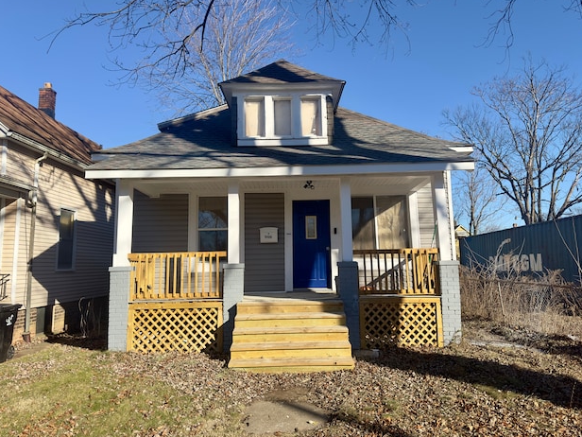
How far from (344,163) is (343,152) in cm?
71

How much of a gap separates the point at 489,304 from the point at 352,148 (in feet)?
16.5

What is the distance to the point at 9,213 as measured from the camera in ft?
26.0

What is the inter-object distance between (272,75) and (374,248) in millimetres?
4624

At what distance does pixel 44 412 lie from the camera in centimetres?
416

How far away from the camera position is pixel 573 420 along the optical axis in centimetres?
376

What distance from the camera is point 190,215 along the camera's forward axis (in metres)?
8.90

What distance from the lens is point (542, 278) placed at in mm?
12217

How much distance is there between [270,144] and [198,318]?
12.5ft

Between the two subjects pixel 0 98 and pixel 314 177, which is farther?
pixel 0 98

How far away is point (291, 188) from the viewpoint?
29.0 ft

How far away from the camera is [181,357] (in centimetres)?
640

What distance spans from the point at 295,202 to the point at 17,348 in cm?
623

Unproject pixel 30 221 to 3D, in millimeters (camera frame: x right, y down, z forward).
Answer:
(-5542, 68, 8282)

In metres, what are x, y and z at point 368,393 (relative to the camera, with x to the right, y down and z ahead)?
(0.93, 2.08, 4.63)

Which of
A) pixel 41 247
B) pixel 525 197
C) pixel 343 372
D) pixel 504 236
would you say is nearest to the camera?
pixel 343 372

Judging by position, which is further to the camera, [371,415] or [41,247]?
[41,247]

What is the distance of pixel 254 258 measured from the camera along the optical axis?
894 centimetres

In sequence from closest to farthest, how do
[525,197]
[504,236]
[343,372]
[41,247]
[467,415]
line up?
[467,415] → [343,372] → [41,247] → [504,236] → [525,197]

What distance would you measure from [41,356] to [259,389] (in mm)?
4066

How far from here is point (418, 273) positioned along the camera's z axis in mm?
6996

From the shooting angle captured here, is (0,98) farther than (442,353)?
Yes

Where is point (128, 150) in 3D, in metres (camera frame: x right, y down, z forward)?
(-3.32, -1.39, 7.97)
